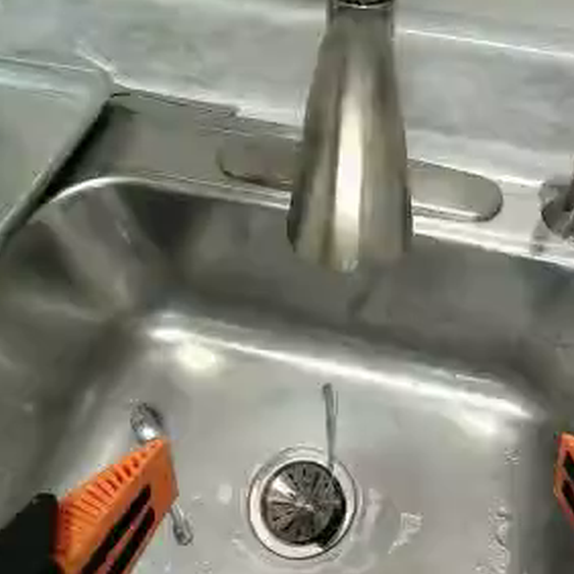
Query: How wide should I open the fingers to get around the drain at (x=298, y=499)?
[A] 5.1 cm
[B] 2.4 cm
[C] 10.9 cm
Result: C
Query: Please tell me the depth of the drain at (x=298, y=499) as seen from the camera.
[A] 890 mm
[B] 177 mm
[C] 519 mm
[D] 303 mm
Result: C
